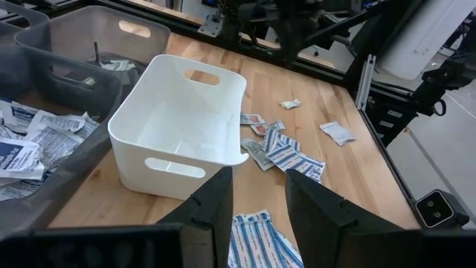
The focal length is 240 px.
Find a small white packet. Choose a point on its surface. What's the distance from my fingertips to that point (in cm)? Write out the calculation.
Where the fingertips would meet: at (262, 178), depth ≈ 11.0 cm
Small white packet: at (332, 129), depth ≈ 49.0 cm
Forward = object depth - fingertip depth = 49.0 - 11.0 = 38.0 cm
Right of the fingertips ≈ 17.9 cm
Down from the fingertips ≈ -3.4 cm
Distance = √(forward² + right² + down²) = √(38.0² + 17.9² + (-3.4)²) = 42.1 cm
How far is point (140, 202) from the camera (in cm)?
26.1
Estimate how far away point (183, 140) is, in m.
0.347
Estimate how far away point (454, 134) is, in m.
2.624
